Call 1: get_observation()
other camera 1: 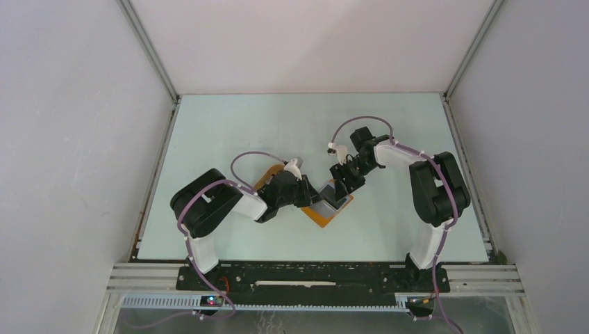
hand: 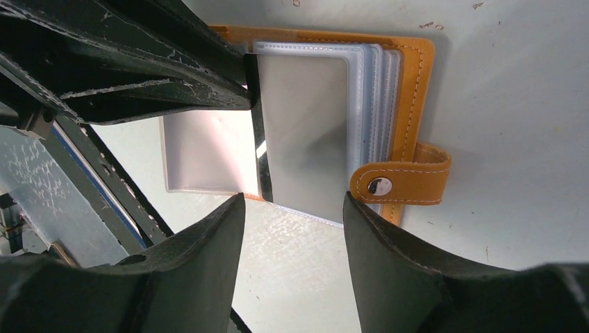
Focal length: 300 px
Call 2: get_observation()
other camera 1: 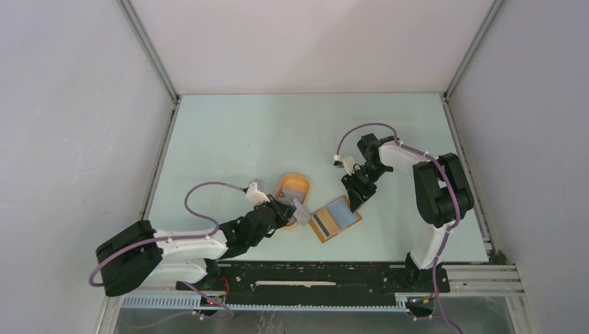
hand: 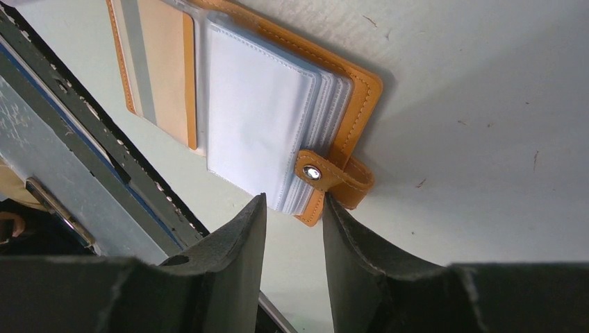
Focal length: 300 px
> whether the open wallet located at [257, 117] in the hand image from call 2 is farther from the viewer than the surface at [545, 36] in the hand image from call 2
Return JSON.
{"answer": true}
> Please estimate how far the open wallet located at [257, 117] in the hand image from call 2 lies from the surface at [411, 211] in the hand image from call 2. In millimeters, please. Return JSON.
{"answer_mm": 85}
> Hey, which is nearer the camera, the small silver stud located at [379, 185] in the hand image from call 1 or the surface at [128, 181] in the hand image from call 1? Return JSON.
{"answer": "small silver stud located at [379, 185] in the hand image from call 1"}
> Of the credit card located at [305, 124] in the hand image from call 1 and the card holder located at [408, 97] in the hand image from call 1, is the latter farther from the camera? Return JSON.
{"answer": false}
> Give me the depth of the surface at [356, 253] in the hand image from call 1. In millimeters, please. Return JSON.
{"answer_mm": 120}
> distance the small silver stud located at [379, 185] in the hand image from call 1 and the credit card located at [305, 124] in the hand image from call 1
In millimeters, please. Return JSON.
{"answer_mm": 45}
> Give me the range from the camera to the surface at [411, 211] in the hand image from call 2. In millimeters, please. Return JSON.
{"answer_mm": 142}
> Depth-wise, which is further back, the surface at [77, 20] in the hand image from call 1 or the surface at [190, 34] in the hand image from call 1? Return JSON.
{"answer": "surface at [190, 34] in the hand image from call 1"}
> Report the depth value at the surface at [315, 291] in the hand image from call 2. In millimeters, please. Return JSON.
{"answer_mm": 238}
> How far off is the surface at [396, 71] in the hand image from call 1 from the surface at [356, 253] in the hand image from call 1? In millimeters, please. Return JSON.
{"answer_mm": 74}
